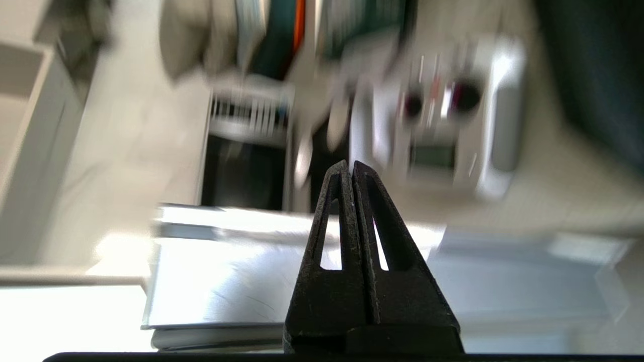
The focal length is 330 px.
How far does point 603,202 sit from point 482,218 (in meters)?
0.117

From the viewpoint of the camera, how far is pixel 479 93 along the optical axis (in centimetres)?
33.6

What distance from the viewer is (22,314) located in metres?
0.549

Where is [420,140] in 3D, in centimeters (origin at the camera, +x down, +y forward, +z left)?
(-5.3, 41.0, -12.1)

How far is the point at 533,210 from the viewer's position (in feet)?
1.070

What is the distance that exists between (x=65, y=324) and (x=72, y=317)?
0.013 meters

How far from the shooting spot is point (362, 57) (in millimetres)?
562

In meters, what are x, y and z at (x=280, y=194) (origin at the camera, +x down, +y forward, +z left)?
(0.036, 0.991, 0.130)

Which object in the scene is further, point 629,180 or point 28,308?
point 28,308

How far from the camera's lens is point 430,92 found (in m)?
0.398

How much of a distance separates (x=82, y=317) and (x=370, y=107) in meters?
0.622

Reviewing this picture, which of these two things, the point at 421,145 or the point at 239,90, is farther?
the point at 239,90

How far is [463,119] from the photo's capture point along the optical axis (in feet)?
1.146

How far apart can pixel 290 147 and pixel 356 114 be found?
19.65 inches

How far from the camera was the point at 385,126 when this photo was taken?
1.679ft

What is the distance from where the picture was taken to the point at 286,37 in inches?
44.80

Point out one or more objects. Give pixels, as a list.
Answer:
- shiny grey panel [227, 281]

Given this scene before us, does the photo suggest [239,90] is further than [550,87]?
Yes
